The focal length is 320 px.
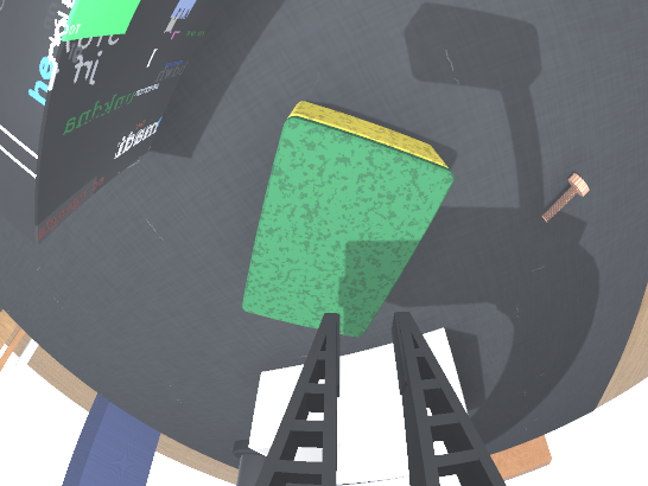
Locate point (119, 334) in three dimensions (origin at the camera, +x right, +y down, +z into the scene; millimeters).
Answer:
(-205, 94, 263)

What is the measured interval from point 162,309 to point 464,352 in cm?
25.9

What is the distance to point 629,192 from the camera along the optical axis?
0.15 m

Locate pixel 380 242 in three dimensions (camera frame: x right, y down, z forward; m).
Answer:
(0.025, 0.000, 0.137)

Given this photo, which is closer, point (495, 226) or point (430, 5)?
point (430, 5)

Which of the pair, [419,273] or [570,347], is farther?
[570,347]

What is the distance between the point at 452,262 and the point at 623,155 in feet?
0.47

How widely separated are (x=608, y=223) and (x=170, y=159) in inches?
11.63

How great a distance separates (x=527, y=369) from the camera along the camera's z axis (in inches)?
10.85

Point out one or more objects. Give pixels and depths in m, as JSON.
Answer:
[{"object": "bin", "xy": [357, 411], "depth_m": 0.205}, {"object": "sponge", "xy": [340, 218], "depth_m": 0.131}, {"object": "bolt", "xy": [569, 193], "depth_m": 0.147}]

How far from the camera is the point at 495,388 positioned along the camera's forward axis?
0.973ft

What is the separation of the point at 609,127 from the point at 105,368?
1.779ft

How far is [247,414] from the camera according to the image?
13.45 inches

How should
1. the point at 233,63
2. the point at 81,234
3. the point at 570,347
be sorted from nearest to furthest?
the point at 233,63
the point at 81,234
the point at 570,347

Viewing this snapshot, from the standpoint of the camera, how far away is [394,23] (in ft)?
0.37

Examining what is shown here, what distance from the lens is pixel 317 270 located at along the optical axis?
0.15m

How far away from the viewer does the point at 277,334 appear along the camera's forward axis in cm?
23.9

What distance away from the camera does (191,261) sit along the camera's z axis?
7.81 inches
